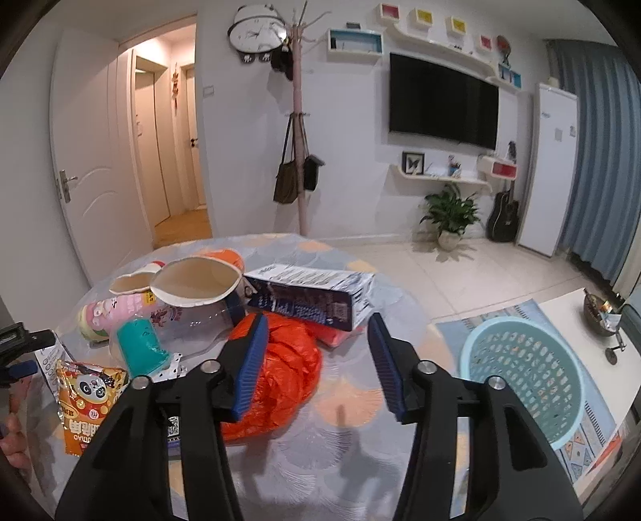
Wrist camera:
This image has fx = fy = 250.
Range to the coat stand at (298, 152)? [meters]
1.344 m

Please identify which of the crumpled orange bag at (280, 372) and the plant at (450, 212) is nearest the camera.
the crumpled orange bag

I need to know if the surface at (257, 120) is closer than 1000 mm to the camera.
nope

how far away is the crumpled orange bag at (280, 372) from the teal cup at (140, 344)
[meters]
0.120 m

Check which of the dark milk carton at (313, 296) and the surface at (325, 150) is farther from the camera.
the surface at (325, 150)

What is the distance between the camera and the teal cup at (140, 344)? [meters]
0.154 m

